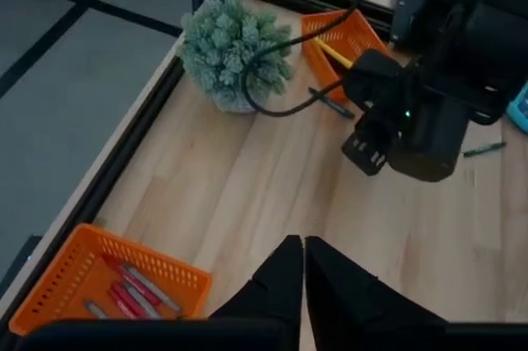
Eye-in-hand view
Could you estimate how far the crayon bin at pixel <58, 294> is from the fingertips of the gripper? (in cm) around 35.3 centimetres
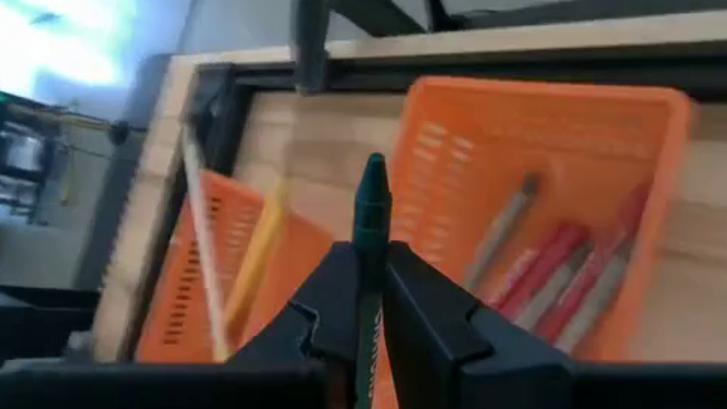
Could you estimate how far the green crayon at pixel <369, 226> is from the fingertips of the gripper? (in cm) around 1.3 centimetres
